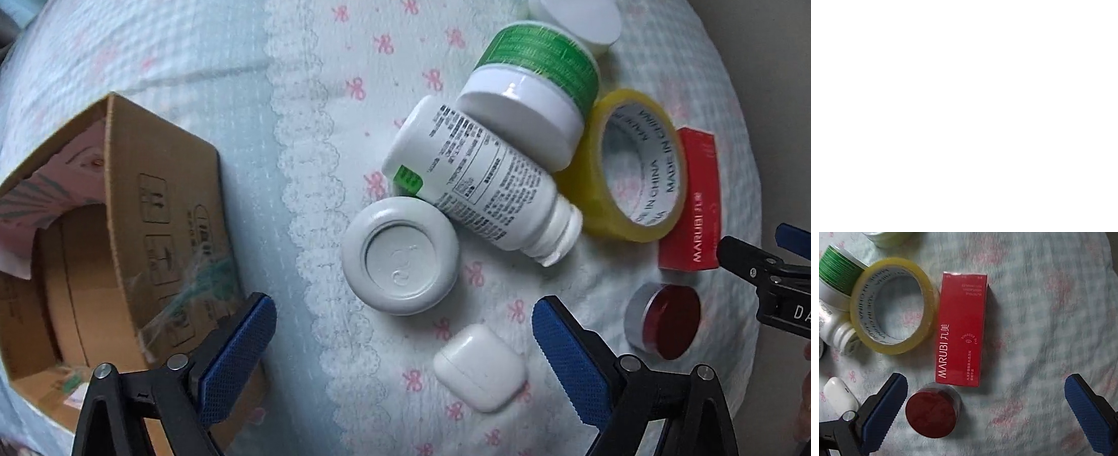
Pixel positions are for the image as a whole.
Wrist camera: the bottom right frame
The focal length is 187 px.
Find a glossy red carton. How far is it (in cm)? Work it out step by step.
Location: (961, 327)
Endpoints: (955, 385), (965, 273)
Size in the image = sqrt((965 - 955)^2 + (385 - 273)^2) = 112 px
Actual size: about 10.9 cm
Distance from the camera = focal length * actual size / size in the image = 187 * 10.9 / 112 = 18.2 cm
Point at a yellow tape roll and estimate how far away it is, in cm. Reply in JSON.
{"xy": [893, 306], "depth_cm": 21.1}
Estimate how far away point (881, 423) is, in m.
0.073
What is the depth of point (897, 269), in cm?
18.9
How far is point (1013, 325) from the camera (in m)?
0.218
